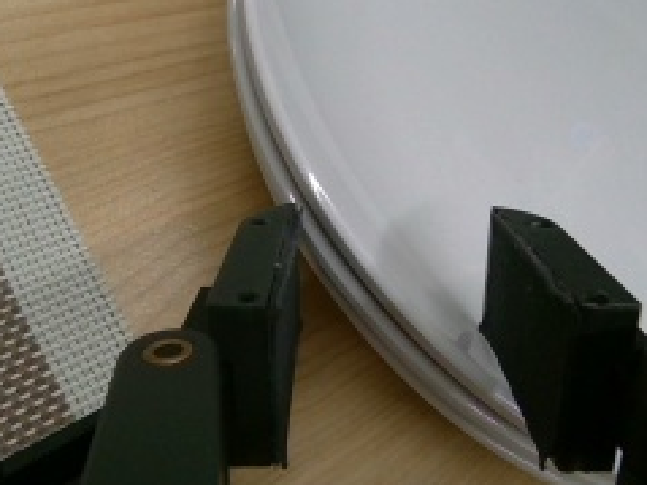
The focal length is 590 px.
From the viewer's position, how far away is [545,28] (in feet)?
0.622

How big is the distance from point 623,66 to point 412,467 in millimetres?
161

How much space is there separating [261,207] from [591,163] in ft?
0.354

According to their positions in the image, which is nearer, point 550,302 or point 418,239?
point 550,302

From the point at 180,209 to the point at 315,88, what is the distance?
3.8 cm

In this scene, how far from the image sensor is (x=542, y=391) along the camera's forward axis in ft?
0.247

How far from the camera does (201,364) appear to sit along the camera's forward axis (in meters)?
0.066

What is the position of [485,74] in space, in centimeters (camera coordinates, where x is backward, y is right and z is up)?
(-17.0, 4.8, 5.0)

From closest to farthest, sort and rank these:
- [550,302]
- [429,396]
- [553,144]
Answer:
[550,302] → [429,396] → [553,144]

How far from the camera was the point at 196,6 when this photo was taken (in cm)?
15.1

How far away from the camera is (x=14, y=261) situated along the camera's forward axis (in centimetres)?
10.7

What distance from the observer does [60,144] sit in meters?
0.120

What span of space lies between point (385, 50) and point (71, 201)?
0.084 m

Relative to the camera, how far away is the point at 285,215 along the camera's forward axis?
0.299 feet

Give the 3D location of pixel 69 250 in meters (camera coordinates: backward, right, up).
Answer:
(-0.111, -0.047, -0.001)

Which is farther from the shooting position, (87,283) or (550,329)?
(87,283)

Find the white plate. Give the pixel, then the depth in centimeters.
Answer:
[526, 101], 17.5 centimeters

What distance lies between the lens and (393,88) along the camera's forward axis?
5.71 inches
